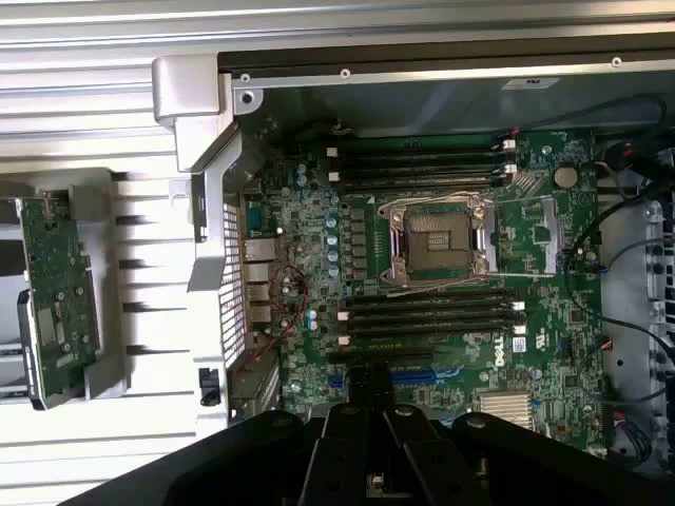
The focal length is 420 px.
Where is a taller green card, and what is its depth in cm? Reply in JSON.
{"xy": [58, 286], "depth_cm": 31.8}
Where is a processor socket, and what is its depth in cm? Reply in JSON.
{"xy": [437, 239], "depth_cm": 35.7}
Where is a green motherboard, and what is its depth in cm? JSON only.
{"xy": [305, 227], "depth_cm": 35.8}
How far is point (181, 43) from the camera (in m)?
0.365
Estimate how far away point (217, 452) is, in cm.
8.8
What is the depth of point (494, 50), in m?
0.205
